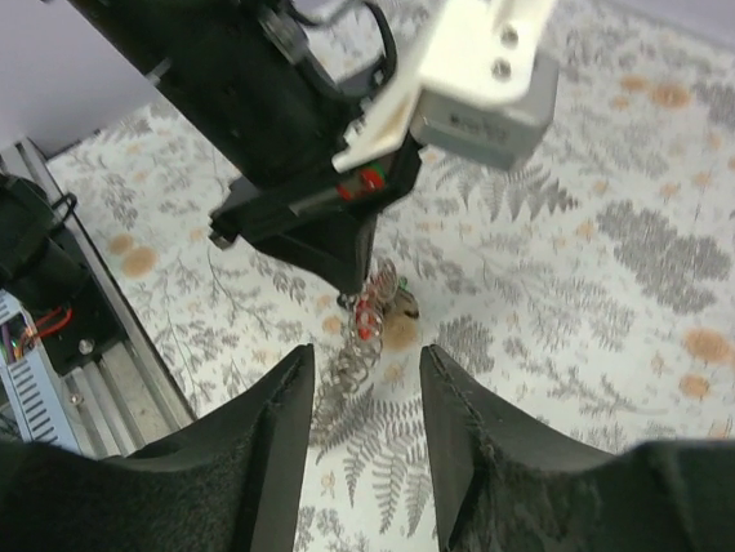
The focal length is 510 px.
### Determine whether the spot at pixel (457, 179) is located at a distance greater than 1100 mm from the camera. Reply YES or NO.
NO

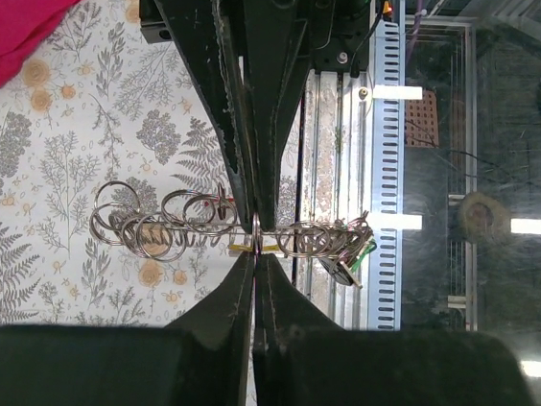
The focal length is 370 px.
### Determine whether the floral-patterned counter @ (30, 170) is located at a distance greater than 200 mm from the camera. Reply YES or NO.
YES

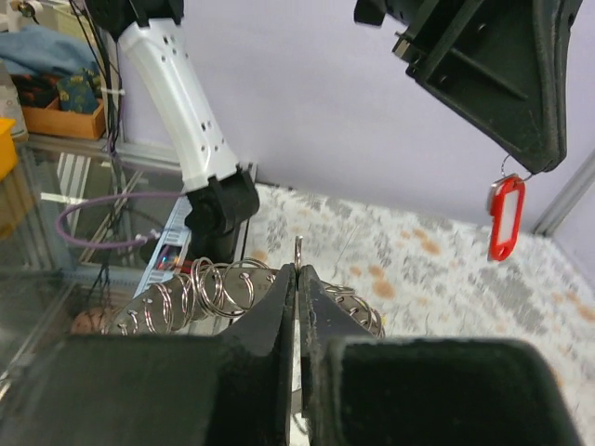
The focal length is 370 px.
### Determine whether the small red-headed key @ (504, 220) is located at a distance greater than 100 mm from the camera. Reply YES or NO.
YES

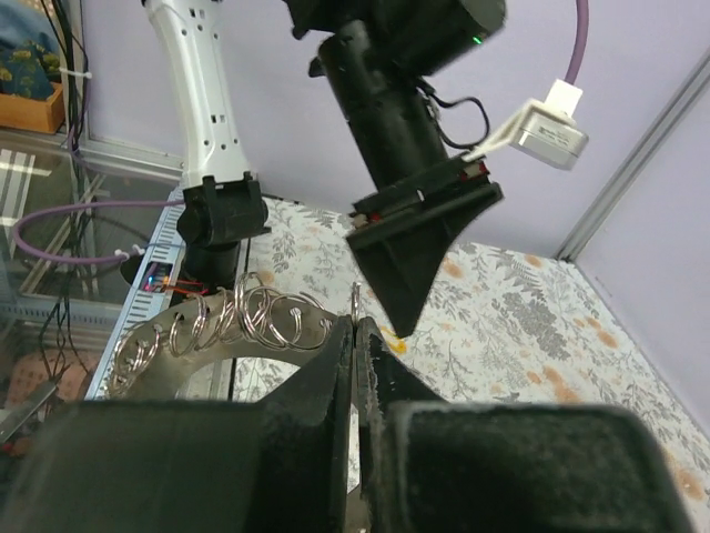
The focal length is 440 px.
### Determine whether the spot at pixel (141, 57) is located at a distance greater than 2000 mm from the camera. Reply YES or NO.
NO

